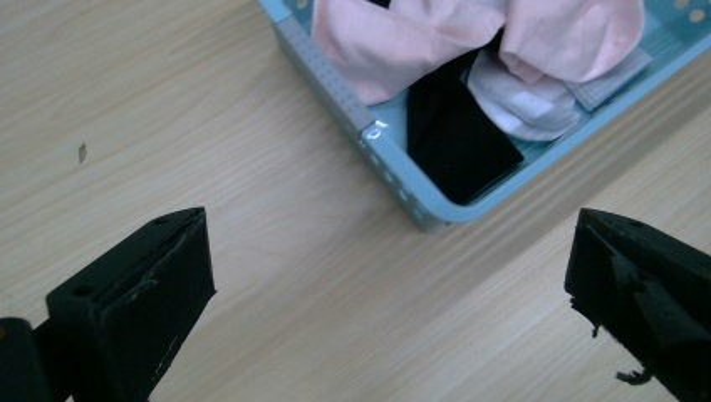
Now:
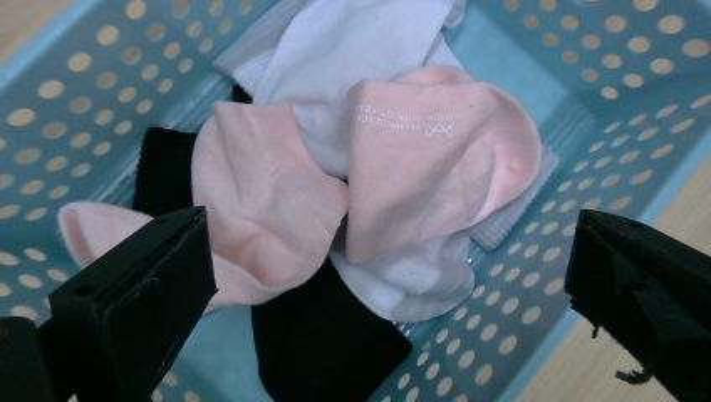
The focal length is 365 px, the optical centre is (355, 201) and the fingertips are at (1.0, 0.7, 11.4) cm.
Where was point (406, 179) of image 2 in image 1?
[552, 4]
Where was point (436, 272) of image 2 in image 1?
[550, 104]
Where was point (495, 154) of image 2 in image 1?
[607, 29]
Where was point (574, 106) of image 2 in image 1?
[665, 35]
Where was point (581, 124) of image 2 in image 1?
[668, 48]
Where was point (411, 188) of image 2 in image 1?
[553, 11]
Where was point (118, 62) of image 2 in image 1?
out of view
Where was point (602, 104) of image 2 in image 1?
[689, 30]
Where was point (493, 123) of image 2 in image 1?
out of view
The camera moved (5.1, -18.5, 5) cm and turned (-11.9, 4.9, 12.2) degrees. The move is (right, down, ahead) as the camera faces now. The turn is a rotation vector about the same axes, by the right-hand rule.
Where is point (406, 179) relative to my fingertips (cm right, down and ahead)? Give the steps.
In image 1: (552, 4)
Lens distortion: small
Corrected for the turn = (552, 4) rotated by (11.9, -4.9, -12.2) degrees = (482, -138)
Shift in y = -138 − 179 = -317 px
Pixels from centre = -138 − 201 = -339 px
Depth = (focal length × move down − pixels from centre × move ahead) ÷ shift = (365 × (-18.5) − (-339) × 5) ÷ (-317) = (-6752.5 − (-1695)) ÷ (-317) = -5057.5 ÷ (-317) = 16.0 cm
Right of the camera = (x − centre x) × depth ÷ focal length = (406 − 355) × 16.0 ÷ 365 = 2.2 cm
Down from the camera = (y − centre y) × depth ÷ focal length = (179 − 201) × 16.0 ÷ 365 = -1.0 cm
Offset = (right, down, depth) − fingertips = (2.2, -1.0, 16.0) − (1.0, 0.7, 11.4) = (1.2, -1.7, 4.6) cm
Is that point where the fingertips would close? no
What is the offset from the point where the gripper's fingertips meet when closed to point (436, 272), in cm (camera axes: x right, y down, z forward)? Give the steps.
In image 1: (550, 104)
Lens distortion: small
Corrected for the turn = (550, 104) rotated by (11.9, -4.9, -12.2) degrees = (493, -16)
Shift in y = -16 − 272 = -288 px
Pixels from centre = -16 − 201 = -217 px
Depth = (focal length × move down − pixels from centre × move ahead) ÷ shift = (365 × (-18.5) − (-217) × 5) ÷ (-288) = (-6752.5 − (-1085)) ÷ (-288) = -5667.5 ÷ (-288) = 19.7 cm
Right of the camera = (x − centre x) × depth ÷ focal length = (436 − 355) × 19.7 ÷ 365 = 4.4 cm
Down from the camera = (y − centre y) × depth ÷ focal length = (272 − 201) × 19.7 ÷ 365 = 3.8 cm
Offset = (right, down, depth) − fingertips = (4.4, 3.8, 19.7) − (1.0, 0.7, 11.4) = (3.4, 3.1, 8.3) cm
Is that point where the fingertips would close? no
